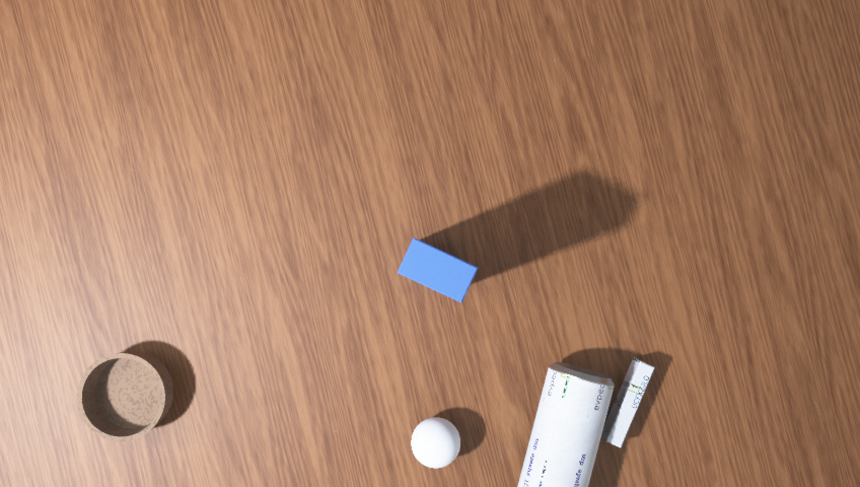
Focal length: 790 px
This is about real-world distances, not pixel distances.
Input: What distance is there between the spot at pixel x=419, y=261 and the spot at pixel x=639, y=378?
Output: 23.9 cm.
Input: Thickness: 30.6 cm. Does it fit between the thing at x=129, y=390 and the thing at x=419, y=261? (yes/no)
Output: No.
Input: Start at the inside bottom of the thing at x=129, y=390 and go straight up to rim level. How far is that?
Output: 2.2 cm.
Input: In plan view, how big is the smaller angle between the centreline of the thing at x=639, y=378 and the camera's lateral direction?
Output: 67 degrees.
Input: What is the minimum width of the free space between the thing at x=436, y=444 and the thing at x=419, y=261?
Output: 10.3 cm.
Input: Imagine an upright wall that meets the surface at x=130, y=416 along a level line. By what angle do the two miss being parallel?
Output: 90 degrees.
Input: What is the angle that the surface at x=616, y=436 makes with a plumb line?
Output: 89 degrees.
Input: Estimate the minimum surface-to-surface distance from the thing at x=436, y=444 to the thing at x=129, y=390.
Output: 19.9 cm.
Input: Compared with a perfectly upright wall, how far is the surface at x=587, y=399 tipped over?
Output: 82 degrees.
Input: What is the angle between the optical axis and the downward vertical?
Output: 1 degree.
